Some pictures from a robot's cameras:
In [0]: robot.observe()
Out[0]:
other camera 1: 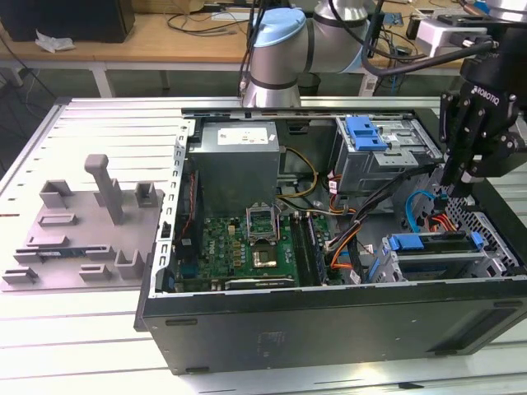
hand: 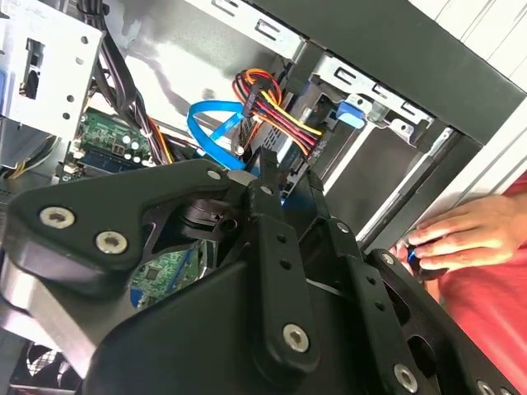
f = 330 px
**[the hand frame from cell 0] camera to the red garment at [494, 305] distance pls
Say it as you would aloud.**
Six hundred two millimetres

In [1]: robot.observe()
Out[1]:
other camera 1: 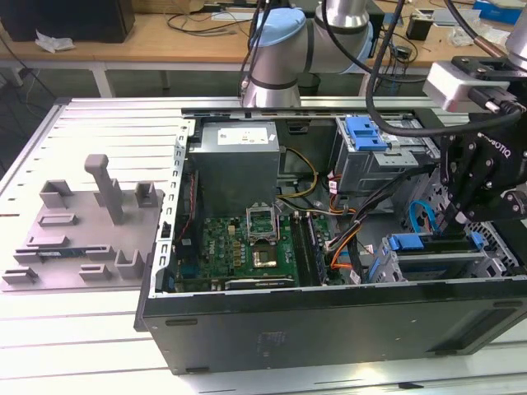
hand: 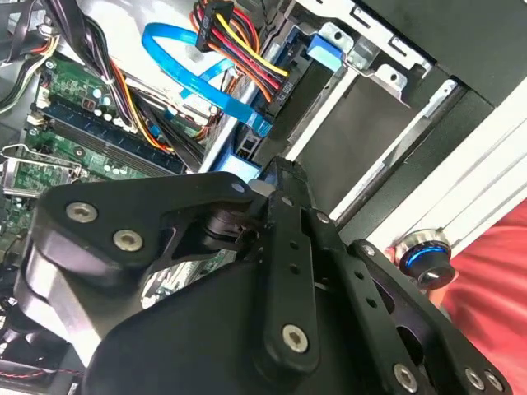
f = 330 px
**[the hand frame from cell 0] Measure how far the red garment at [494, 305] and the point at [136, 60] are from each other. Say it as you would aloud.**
Seven hundred eleven millimetres

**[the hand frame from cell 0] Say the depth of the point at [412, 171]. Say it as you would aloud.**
Two hundred thirteen millimetres

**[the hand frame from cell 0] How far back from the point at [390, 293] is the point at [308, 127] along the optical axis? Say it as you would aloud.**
Eighty-four millimetres

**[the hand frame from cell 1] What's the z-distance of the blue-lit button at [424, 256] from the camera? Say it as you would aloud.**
Four hundred thirteen millimetres

